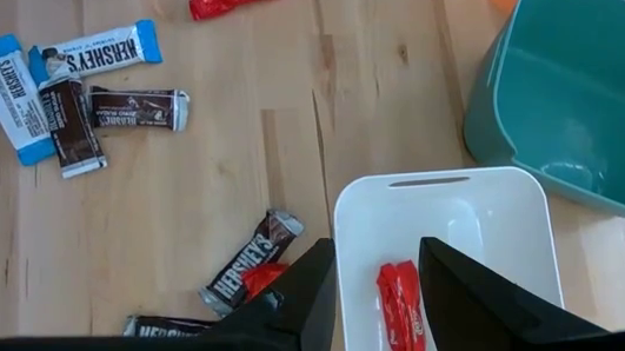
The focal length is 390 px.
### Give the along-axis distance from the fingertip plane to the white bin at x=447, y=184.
6.1 inches

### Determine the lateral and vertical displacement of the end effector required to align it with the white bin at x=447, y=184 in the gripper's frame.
2.2 inches to the right, 1.3 inches down

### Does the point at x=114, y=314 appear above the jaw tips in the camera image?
no

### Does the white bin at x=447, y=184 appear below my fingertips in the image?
no

